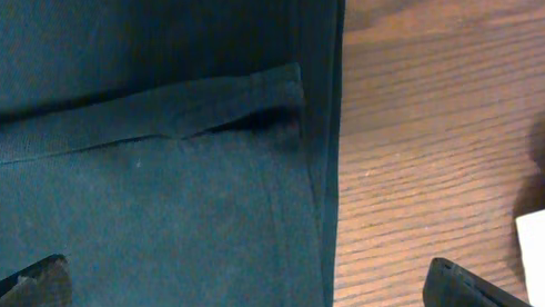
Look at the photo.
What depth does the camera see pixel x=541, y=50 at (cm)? 16.6 centimetres
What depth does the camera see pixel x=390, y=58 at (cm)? 15.6 centimetres
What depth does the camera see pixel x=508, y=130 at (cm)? 17.0 centimetres
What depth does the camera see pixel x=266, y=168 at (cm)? 15.3 centimetres
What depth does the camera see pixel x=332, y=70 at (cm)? 15.2 centimetres
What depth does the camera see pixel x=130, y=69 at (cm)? 13.9 centimetres
